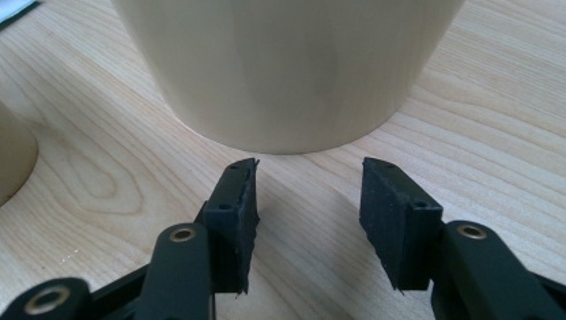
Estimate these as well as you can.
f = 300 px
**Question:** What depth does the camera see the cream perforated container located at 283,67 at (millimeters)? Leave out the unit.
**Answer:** 85

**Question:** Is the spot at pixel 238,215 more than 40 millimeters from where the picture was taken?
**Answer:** yes

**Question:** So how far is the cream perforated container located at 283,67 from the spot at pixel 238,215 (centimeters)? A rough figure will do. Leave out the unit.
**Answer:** 4

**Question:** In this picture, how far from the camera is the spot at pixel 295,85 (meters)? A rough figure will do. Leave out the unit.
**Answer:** 0.09

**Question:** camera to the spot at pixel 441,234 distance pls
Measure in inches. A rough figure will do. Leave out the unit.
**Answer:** 3

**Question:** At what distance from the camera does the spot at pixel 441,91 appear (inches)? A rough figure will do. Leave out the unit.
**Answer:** 6

